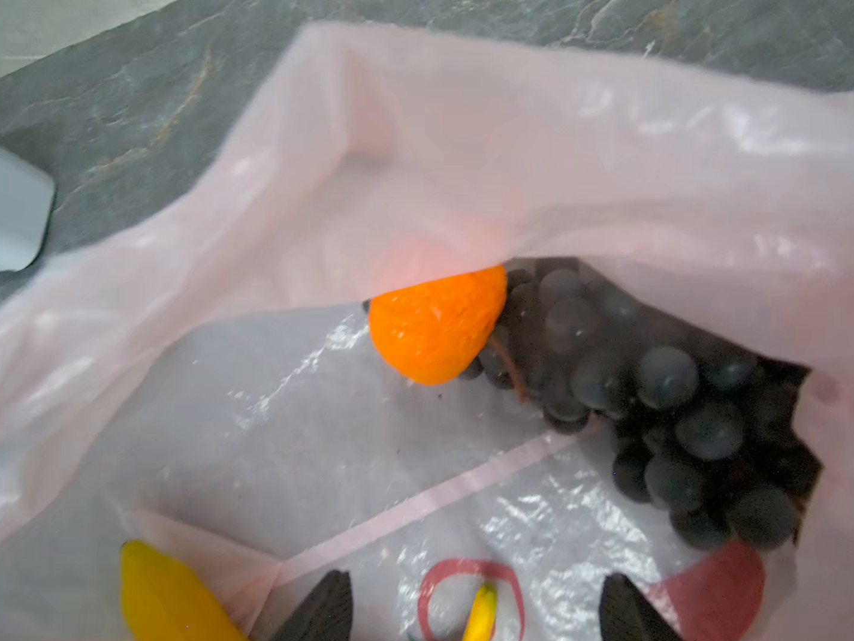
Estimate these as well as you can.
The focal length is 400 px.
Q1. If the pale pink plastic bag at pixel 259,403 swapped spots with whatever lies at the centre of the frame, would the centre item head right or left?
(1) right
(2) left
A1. (2) left

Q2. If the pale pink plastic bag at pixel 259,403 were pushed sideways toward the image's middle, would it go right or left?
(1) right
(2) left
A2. (1) right

